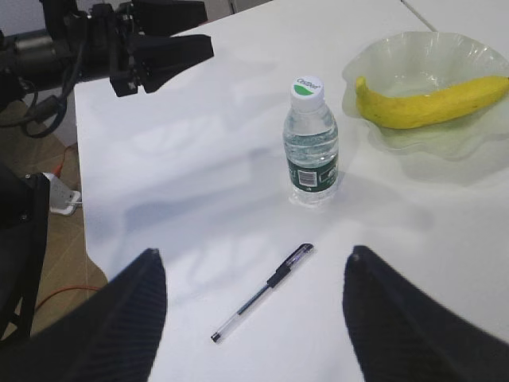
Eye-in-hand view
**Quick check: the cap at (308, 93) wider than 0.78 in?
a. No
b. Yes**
b.

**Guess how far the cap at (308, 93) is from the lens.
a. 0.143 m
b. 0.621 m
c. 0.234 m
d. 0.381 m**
d.

